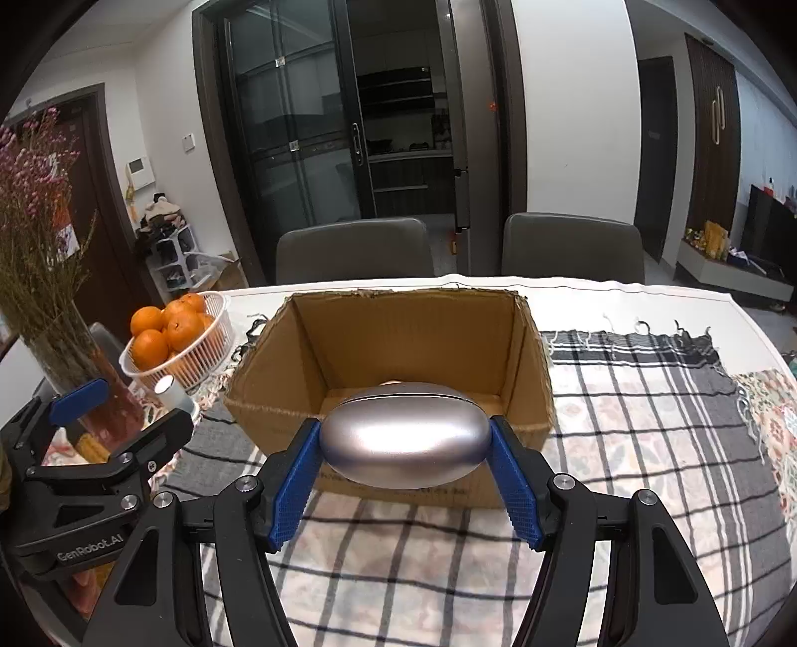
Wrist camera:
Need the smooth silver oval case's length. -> 2.4 inches.
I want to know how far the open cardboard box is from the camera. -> 7.7 inches.
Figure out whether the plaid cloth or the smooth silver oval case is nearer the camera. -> The smooth silver oval case.
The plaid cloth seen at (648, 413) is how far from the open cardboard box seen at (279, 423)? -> 16.3 inches.
